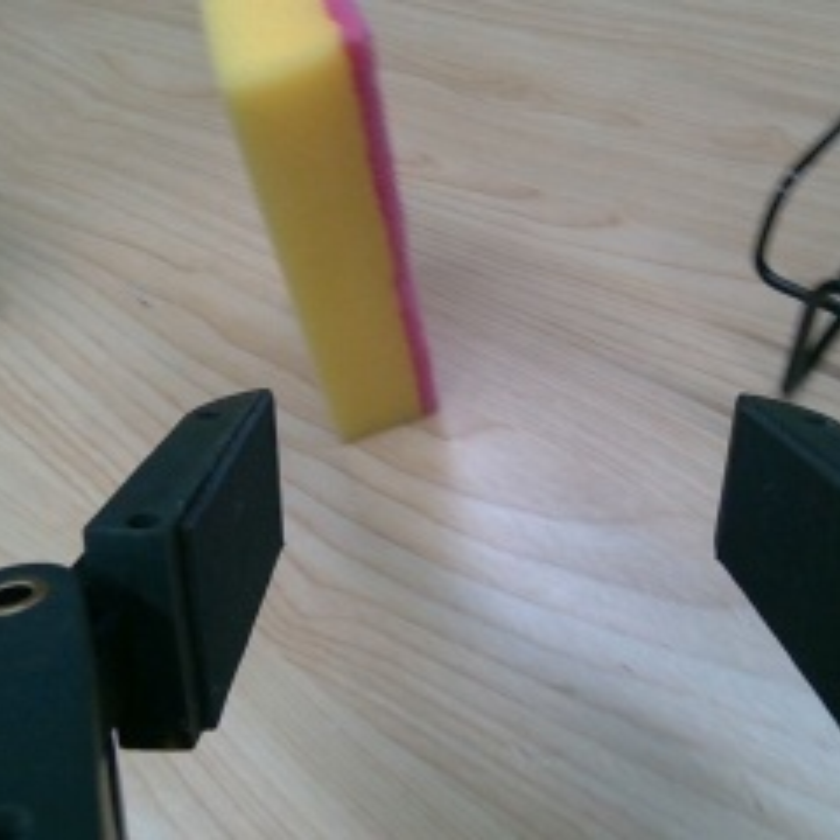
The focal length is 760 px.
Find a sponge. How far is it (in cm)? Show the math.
Location: (330, 211)
Edge pixels: (269, 222), (396, 199)
Apparent size = √((396 − 269)² + (222 − 199)²) = 129 px
True size ≈ 2.7 cm
Depth = focal length × true size / apparent size = 760 × 2.7 / 129 = 15.9 cm
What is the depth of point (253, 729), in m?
0.17
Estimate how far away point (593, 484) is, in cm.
19.9
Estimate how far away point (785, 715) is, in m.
0.16
